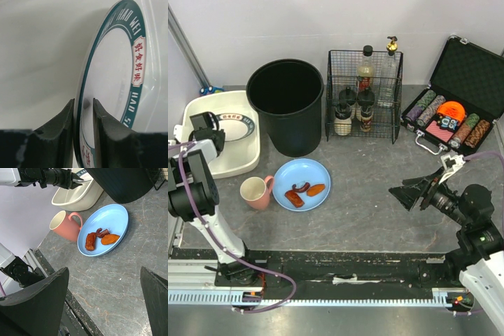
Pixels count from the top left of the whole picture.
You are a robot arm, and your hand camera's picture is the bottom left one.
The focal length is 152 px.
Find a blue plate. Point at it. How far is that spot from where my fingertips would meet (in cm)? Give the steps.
Where the fingertips would meet: pixel (104, 270), depth ≈ 14.9 cm
Blue plate: pixel (112, 217), depth ≈ 51.5 cm
Forward = object depth - fingertip depth = 51.5 - 14.9 = 36.6 cm
Right of the fingertips ≈ 2.3 cm
Down from the fingertips ≈ -13.8 cm
Straight-line distance = √(forward² + right² + down²) = √(36.6² + 2.3² + (-13.8)²) = 39.2 cm
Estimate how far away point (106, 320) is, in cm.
35.4
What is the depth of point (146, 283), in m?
0.12
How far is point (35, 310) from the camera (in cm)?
7.9
